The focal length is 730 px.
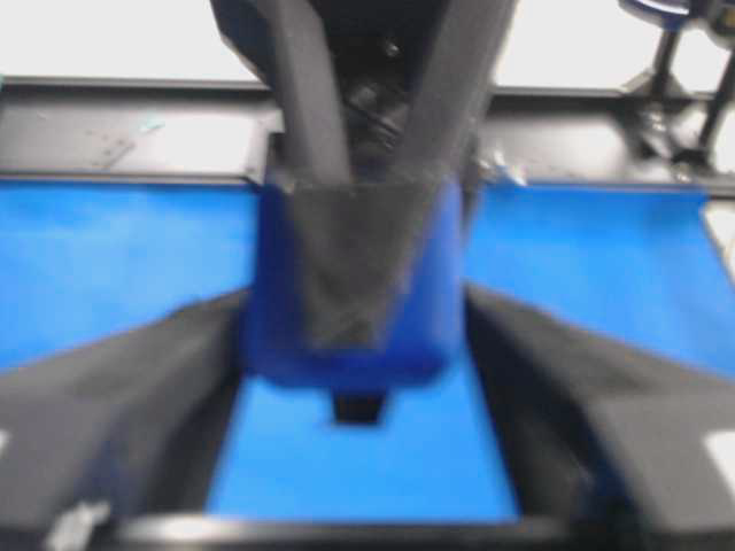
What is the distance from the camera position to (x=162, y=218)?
63.6cm

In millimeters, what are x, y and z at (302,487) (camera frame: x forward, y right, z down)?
(468, -34, 139)

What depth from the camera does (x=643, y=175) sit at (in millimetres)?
702

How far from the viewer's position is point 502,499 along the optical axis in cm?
46.5

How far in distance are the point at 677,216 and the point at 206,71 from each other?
517mm

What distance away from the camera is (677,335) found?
1.835 feet

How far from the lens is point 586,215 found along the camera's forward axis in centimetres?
64.1

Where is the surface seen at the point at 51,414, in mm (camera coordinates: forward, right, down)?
(92, -38, 18)

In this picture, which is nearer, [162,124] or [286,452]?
[286,452]

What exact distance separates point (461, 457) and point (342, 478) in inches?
3.15

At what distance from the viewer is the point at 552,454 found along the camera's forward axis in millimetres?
129

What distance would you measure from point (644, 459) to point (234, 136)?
0.684 m

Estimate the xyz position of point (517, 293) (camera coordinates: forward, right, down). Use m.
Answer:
(0.588, 0.130, 0.018)

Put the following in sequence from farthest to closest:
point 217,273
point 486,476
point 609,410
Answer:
point 217,273
point 486,476
point 609,410

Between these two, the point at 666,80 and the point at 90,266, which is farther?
the point at 666,80

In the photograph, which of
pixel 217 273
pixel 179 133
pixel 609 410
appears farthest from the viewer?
pixel 179 133

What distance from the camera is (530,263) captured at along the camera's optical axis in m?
0.611

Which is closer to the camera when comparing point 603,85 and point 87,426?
point 87,426

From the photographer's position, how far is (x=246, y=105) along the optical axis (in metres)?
0.774

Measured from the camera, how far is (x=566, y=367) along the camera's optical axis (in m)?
0.103

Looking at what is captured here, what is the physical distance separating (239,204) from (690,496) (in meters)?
0.585

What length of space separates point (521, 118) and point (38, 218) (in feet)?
1.581

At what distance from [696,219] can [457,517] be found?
1.193 feet
